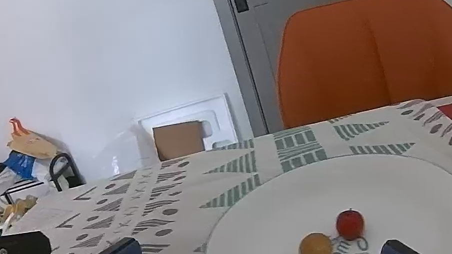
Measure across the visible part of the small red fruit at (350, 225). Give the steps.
Physical size ~ 2.5 cm
Endpoints: (350, 209), (350, 240)
Size in pixels = 240 - 209 = 31 px
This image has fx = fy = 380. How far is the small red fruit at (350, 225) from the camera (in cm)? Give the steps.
Distance = focal length * physical size / size in pixels = 380 * 2.5 / 31 = 30.6 cm
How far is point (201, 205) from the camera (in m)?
0.423
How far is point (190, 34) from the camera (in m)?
1.658
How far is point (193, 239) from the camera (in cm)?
36.0
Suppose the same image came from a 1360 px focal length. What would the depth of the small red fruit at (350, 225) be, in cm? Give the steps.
Distance = focal length * physical size / size in pixels = 1360 * 2.5 / 31 = 109.7 cm
